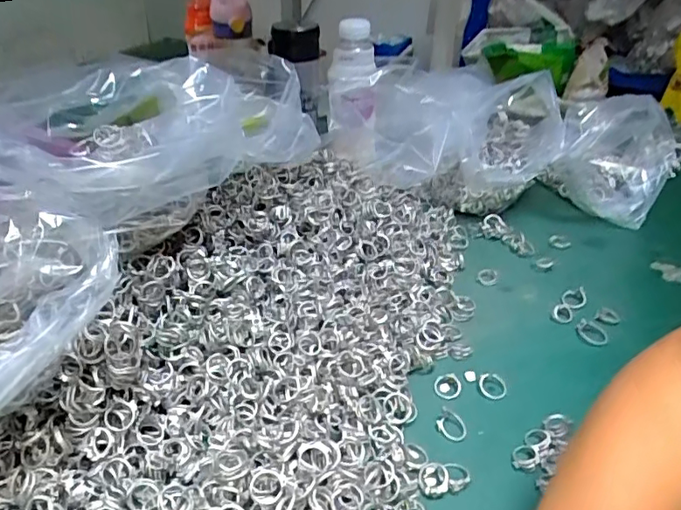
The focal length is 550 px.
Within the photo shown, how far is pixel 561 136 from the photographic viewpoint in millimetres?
665

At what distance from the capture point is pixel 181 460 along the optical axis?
0.373 metres

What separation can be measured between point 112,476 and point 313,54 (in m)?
0.634

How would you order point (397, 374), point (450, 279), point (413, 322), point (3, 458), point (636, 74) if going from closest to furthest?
1. point (3, 458)
2. point (397, 374)
3. point (413, 322)
4. point (450, 279)
5. point (636, 74)

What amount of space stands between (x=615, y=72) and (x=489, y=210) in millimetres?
1296

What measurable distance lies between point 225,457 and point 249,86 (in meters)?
0.393

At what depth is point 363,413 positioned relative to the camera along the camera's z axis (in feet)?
1.352

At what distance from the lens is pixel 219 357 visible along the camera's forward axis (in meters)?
0.433

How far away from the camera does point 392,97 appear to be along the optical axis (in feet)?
2.652

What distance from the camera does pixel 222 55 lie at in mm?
639

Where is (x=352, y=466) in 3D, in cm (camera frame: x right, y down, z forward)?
(0.8, 14.1, 36.9)

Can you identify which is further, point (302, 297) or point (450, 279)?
point (450, 279)

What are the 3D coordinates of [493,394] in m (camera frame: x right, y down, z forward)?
(0.123, 0.113, 0.456)

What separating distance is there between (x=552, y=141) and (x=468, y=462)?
41.9 centimetres

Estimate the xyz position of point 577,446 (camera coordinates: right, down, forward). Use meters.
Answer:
(0.131, 0.106, 0.316)

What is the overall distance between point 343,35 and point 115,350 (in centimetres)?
51.4

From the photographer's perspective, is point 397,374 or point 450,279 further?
point 450,279

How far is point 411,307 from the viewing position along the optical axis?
521mm

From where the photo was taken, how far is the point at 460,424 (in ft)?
1.401

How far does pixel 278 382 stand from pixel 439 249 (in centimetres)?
27.1

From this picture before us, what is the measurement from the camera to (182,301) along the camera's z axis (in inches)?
17.72

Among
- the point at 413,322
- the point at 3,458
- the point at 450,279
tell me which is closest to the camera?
the point at 3,458

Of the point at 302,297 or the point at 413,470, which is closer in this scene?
the point at 413,470
